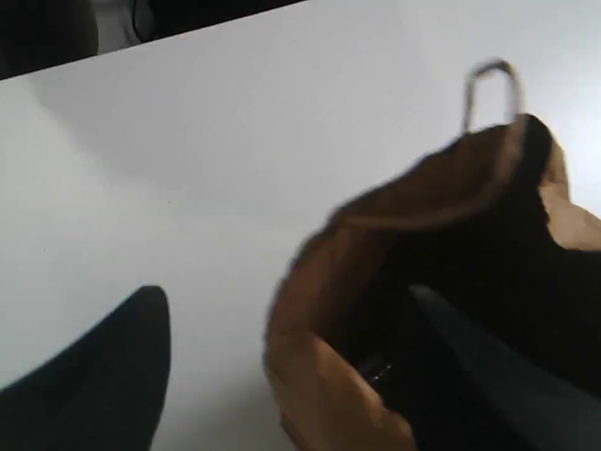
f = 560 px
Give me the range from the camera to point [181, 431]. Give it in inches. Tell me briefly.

Point [181, 431] has a depth from the camera of 17.8 in.

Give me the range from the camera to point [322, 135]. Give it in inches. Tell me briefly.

Point [322, 135] has a depth from the camera of 21.6 in.

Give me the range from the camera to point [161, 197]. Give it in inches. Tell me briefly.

Point [161, 197] has a depth from the camera of 20.1 in.

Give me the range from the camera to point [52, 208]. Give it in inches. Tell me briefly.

Point [52, 208] has a depth from the camera of 19.5 in.

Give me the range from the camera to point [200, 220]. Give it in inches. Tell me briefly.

Point [200, 220] has a depth from the camera of 20.0 in.

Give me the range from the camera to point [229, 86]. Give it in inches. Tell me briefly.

Point [229, 86] has a depth from the camera of 21.9 in.

